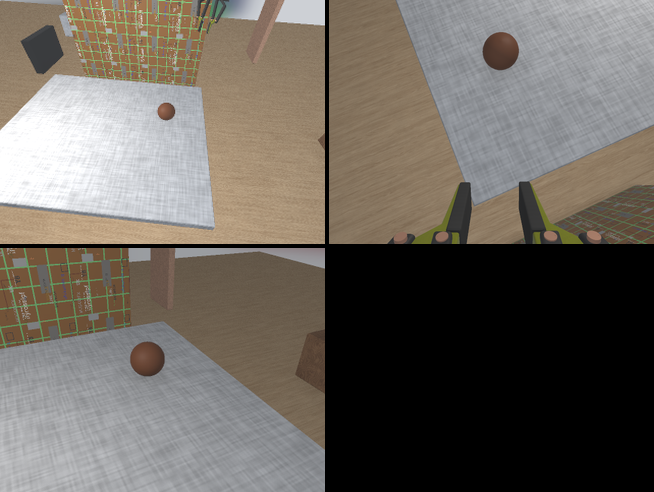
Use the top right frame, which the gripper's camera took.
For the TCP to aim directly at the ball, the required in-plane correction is 1 cm to the right and 10 cm up.
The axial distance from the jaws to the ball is 27 cm.
